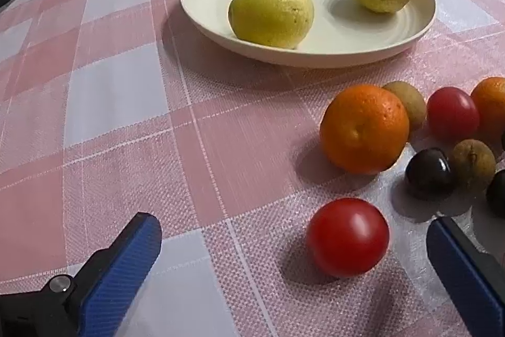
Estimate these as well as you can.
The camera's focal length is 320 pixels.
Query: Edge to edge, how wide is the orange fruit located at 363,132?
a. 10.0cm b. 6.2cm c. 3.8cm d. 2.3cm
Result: c. 3.8cm
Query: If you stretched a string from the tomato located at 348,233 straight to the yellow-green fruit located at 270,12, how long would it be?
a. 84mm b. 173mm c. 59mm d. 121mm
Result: d. 121mm
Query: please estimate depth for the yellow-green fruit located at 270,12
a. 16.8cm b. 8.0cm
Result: a. 16.8cm
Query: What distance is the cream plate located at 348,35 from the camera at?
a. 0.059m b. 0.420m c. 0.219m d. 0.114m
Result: c. 0.219m
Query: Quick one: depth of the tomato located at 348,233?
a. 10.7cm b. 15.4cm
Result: a. 10.7cm
